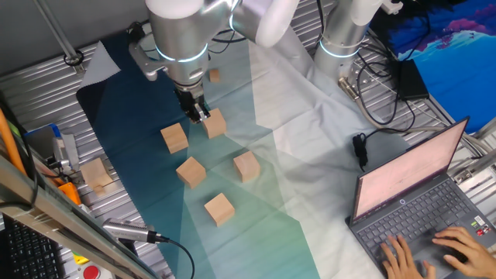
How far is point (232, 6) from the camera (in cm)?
63.2
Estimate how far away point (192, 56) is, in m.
0.673
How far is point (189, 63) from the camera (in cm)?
69.2
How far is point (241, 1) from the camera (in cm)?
62.6
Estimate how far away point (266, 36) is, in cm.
63.2
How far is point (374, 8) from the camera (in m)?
0.936
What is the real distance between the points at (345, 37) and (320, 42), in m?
0.100
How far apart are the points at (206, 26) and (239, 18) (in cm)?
6.0
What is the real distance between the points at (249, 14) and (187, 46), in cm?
12.5
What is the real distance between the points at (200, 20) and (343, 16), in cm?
50.1
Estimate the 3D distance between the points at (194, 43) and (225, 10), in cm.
8.1
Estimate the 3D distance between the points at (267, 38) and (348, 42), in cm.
47.4
